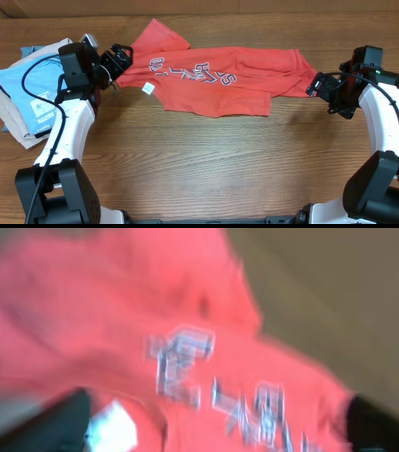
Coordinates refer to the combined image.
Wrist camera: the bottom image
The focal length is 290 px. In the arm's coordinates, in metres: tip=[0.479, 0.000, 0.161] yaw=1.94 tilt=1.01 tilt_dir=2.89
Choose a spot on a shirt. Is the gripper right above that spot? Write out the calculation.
Shirt: at (113, 318)
Going straight down, the gripper lands at: (64, 394)
Offset right in the picture ≈ 0.030 m
Offset up in the picture ≈ 0.064 m
Picture right, in the arm's axes = (cos(yaw), sin(yaw)) = (cos(1.94), sin(1.94)) = (-0.361, 0.933)
Picture up, in the arm's axes = (-sin(yaw), cos(yaw)) = (-0.933, -0.361)
Move = offset right × picture right + offset up × picture up = 0.030 × (-0.361, 0.933) + 0.064 × (-0.933, -0.361) = (-0.071, 0.005) m
Target = tip + move = (0.479, 0.000) + (-0.071, 0.005) = (0.408, 0.005) m
Distance to move = √((-0.071)² + 0.005²) = 0.071 m
Lined up (within 0.02 m)? 0.071 ≥ 0.02, so no
